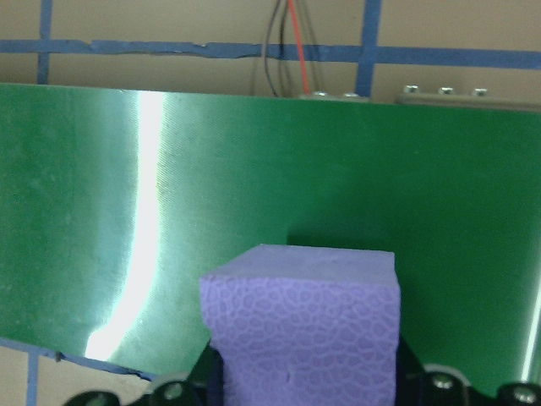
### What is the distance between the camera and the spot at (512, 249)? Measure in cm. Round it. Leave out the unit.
16

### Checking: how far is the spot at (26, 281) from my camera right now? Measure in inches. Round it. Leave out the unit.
9

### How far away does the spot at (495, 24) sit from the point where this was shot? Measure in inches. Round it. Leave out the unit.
9

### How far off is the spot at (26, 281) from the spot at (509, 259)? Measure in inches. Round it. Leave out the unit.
10

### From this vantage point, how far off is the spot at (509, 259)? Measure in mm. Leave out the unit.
165

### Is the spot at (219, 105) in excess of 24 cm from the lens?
no

